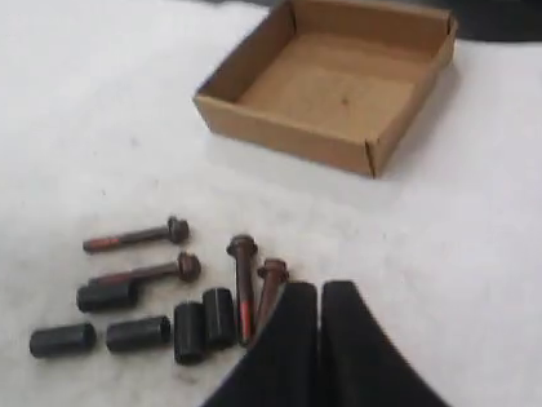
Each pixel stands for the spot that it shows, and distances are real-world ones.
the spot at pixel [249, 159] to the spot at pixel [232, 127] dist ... 29 millimetres.
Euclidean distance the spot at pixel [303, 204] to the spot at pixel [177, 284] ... 99 millimetres.
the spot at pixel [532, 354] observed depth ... 338 millimetres.
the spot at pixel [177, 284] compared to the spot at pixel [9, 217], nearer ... The spot at pixel [177, 284].
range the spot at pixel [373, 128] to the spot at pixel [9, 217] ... 279 millimetres.
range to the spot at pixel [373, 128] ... 466 millimetres.
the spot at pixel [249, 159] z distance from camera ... 477 millimetres.
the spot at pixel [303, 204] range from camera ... 437 millimetres.
